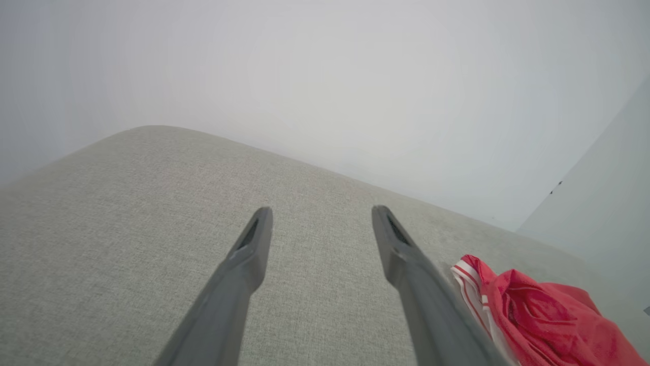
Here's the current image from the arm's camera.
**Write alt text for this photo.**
Two grey gripper fingers reach over a plain grey surface with crumpled red and white fabric at the lower right.

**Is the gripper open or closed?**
It's open.

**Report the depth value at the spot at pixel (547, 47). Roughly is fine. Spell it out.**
Fifty-three centimetres.

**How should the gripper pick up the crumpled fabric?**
Pinch a raised fold and lift gently.

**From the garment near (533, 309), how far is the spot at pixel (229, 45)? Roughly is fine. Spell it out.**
Sixty-six centimetres.

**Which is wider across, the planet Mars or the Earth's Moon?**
Mars is wider, at roughly twice the Moon's diameter.

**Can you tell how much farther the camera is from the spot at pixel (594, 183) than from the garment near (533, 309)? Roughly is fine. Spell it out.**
Fifty-five centimetres.

